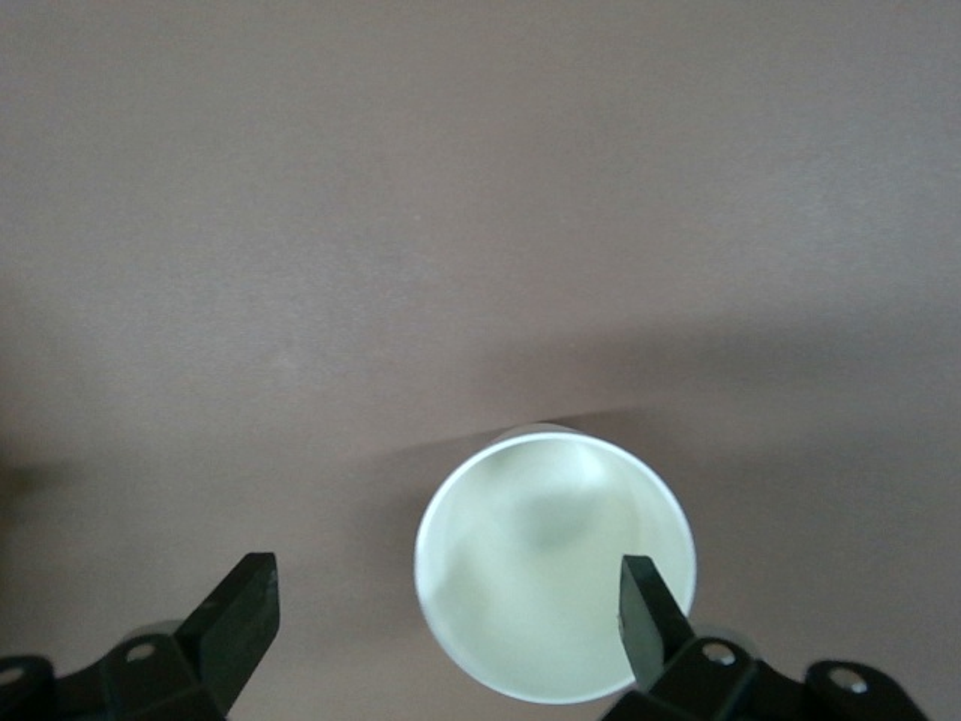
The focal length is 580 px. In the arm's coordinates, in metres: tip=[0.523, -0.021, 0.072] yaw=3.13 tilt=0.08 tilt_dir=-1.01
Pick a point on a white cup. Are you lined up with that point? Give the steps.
White cup: pixel (499, 607)
Going straight down, the gripper lands at: (459, 547)
Error right in the picture ≈ 0.013 m
Error up in the picture ≈ -0.021 m
Picture right, in the arm's axes = (cos(yaw), sin(yaw)) = (cos(3.13), sin(3.13)) = (-1.000, 0.012)
Picture up, in the arm's axes = (-sin(yaw), cos(yaw)) = (-0.012, -1.000)
Move = error right · picture right + error up · picture up = 0.013 · (-1.000, 0.012) + (-0.021) · (-0.012, -1.000) = (-0.013, 0.021) m
Target = tip + move = (0.523, -0.021) + (-0.013, 0.021) = (0.510, 0.000) m
Length of the move = √((-0.013)² + 0.021²) = 0.025 m
Lined up (within 0.02 m)? 0.025 ≥ 0.02, so no
